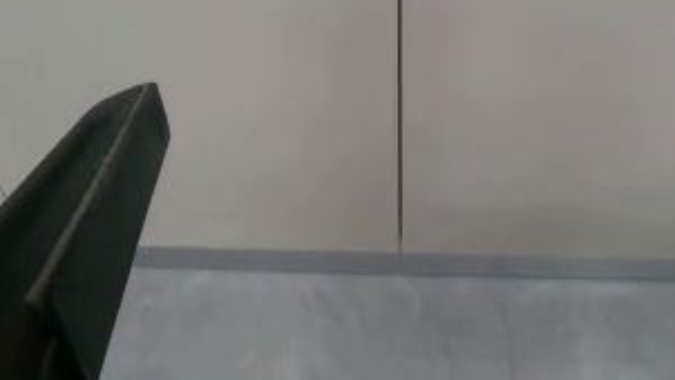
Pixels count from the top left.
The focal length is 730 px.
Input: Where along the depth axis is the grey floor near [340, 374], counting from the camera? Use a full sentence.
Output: The distance from the camera to the grey floor near [340, 374] is 31.0 inches.
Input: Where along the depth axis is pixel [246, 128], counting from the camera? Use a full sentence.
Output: The distance from the camera to pixel [246, 128] is 25.3 inches.
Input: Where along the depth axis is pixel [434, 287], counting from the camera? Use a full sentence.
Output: The distance from the camera to pixel [434, 287] is 33.3 inches.
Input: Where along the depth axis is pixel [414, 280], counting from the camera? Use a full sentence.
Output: The distance from the camera to pixel [414, 280] is 33.6 inches.
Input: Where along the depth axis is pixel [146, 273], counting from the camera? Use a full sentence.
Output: The distance from the camera to pixel [146, 273] is 35.0 inches.
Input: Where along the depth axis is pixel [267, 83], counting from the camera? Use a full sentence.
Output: The distance from the camera to pixel [267, 83] is 23.7 inches.
